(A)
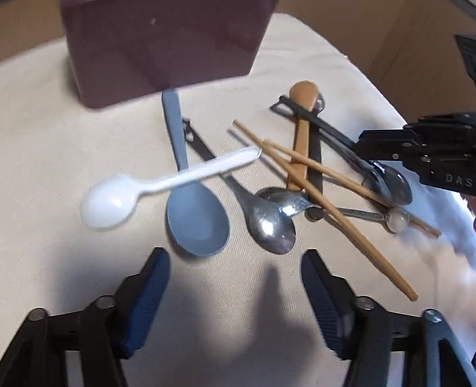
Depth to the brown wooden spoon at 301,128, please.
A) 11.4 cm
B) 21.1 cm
B
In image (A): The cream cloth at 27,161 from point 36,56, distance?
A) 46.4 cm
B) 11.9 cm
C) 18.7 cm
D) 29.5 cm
C
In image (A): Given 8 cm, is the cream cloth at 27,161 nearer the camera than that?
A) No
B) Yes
A
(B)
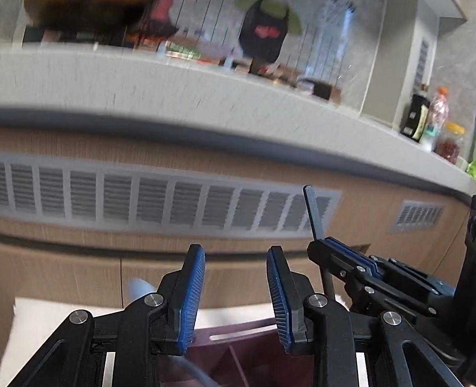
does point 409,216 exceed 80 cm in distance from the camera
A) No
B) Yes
A
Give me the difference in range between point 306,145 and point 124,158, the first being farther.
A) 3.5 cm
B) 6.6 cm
A
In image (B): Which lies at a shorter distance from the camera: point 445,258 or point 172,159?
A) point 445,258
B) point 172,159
B
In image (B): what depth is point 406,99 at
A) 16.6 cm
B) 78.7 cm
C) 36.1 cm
B
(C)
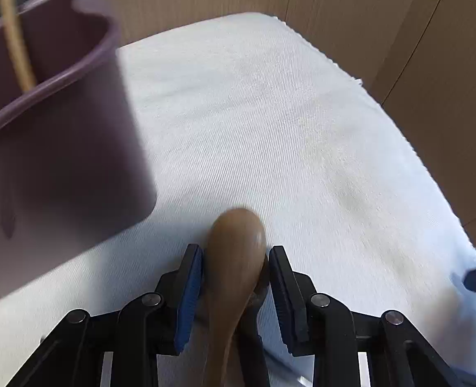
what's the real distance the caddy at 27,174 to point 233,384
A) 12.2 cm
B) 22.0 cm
A
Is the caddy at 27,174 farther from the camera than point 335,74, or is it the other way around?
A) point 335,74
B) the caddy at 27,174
A
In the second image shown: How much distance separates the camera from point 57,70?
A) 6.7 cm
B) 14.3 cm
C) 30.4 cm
B
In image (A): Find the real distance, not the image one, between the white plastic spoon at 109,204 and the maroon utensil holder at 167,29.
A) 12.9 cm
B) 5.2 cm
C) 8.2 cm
A
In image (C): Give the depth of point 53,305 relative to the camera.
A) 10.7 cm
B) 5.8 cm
A
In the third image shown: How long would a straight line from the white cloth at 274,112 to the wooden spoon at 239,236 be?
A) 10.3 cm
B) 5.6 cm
A
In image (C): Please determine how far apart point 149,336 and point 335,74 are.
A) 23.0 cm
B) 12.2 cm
A
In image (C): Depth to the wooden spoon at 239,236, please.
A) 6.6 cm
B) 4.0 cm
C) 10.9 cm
C
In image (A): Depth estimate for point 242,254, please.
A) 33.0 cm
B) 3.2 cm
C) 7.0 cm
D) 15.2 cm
D
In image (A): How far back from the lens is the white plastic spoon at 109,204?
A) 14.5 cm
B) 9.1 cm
A
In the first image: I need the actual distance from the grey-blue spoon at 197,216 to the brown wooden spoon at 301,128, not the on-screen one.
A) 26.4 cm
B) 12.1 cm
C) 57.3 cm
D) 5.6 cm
B
